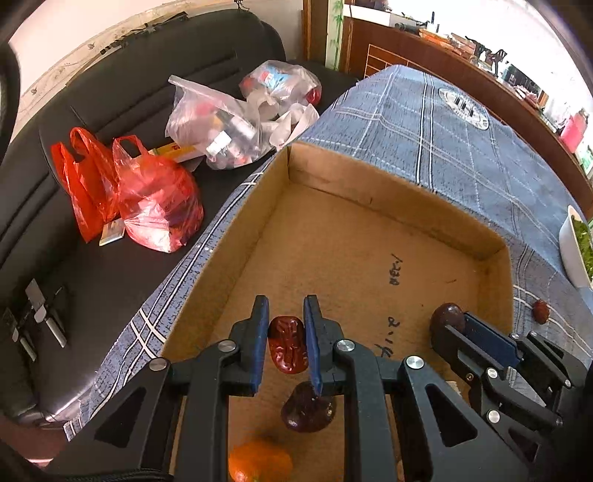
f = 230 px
Q: what is distance of the surface at (358,260) to the camera
Give it in centimetres. Just the number.
A: 15.0
Q: depth of the surface at (260,101)
Give it in centimetres. Just the number.
A: 63.6
Q: Along the viewing direction, how far away is the surface at (98,171) (centimetres)? Just the number.
A: 51.2
Q: Give the depth of the surface at (432,284) relative to the camera. Give it in centimetres. Just the number.
A: 14.3
Q: I'm wondering how far the surface at (358,260) is from the surface at (260,101). Give it in centimetres. Just the number.
A: 68.8
